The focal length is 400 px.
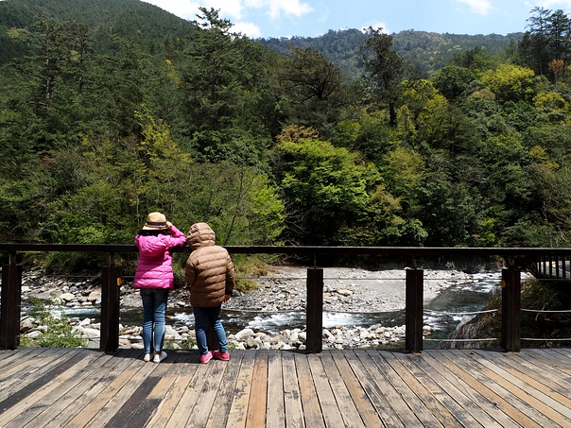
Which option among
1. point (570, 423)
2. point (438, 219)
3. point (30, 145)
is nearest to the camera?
point (570, 423)

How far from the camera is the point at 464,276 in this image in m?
19.6

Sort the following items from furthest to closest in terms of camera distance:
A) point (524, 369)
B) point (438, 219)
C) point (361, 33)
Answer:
1. point (361, 33)
2. point (438, 219)
3. point (524, 369)

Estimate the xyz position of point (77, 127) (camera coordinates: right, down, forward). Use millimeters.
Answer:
(-10676, -4479, 20766)

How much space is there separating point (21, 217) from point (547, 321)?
794 inches

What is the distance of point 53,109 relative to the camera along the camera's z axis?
20.3 m

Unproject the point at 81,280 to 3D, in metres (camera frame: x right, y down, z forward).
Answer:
(-8.13, 2.64, 16.10)

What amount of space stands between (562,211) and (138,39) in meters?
38.1

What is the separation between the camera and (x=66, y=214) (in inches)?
675

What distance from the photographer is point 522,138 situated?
94.1 feet

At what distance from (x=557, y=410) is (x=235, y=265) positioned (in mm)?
13412

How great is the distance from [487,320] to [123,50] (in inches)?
1090

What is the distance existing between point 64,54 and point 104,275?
77.8ft

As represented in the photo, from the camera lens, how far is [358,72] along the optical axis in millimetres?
32074

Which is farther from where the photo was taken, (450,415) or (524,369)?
(524,369)

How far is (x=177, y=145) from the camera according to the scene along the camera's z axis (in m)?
20.4

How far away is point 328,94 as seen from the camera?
25743 millimetres

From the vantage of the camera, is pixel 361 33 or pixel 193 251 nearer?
pixel 193 251

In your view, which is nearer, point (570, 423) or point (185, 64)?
point (570, 423)

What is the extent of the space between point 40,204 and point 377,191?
55.5ft

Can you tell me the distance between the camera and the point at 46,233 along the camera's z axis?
17984 mm

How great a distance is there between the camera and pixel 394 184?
24250 millimetres

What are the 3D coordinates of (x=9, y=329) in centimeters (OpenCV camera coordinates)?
(-238, 100, 350)
